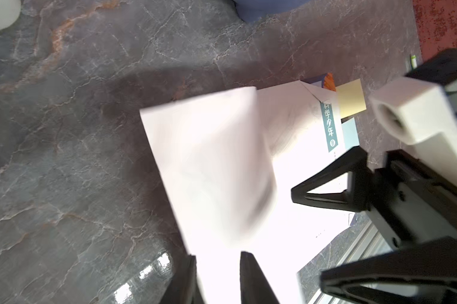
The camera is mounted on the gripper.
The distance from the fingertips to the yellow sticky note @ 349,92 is thirty-seven centimetres.
